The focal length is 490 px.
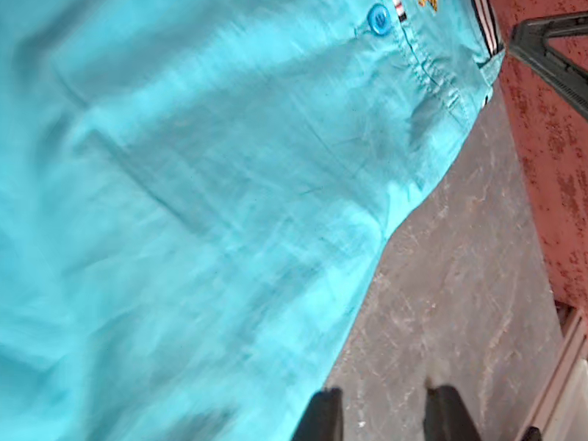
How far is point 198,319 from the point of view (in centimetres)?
17.6

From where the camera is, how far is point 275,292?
19.2cm

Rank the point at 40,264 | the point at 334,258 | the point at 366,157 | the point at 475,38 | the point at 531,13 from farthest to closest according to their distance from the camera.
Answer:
the point at 531,13
the point at 475,38
the point at 366,157
the point at 334,258
the point at 40,264

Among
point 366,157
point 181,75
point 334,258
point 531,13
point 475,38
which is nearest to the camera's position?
point 181,75

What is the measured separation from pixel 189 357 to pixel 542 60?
227mm

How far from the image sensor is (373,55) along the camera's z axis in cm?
25.2

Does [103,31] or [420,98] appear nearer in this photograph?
[103,31]

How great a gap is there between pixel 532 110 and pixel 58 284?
0.66 meters

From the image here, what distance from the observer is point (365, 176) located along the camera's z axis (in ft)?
0.76

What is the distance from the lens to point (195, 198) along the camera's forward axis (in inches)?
7.04

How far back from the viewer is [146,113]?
0.17m

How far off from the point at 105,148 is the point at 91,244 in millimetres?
26

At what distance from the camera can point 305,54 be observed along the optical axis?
221mm

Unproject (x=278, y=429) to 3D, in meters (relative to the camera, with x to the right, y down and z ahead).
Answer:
(-0.003, 0.064, 0.186)

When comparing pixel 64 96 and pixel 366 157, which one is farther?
pixel 366 157

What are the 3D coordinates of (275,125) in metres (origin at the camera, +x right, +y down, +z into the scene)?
(-0.006, -0.037, 0.204)

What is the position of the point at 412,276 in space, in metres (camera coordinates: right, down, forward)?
(0.115, 0.048, 0.473)

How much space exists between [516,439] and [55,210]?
603 millimetres

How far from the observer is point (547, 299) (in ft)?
2.17

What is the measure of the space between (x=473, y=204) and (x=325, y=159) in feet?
1.25

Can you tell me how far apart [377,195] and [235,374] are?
9.6cm

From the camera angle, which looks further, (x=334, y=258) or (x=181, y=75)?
(x=334, y=258)

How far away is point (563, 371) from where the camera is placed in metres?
0.68
